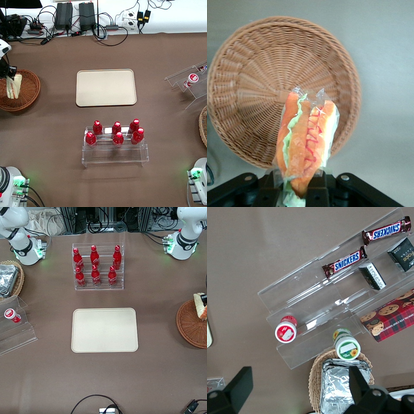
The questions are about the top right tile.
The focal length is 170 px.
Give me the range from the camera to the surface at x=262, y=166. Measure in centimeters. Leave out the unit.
33.7
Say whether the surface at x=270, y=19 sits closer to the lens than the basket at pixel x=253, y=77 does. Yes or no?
yes
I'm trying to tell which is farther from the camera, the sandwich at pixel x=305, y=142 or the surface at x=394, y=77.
surface at x=394, y=77
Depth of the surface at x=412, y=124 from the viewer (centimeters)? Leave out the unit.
36.9
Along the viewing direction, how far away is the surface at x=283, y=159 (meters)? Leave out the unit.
0.111
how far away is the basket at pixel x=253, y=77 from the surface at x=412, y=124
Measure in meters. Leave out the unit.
0.362
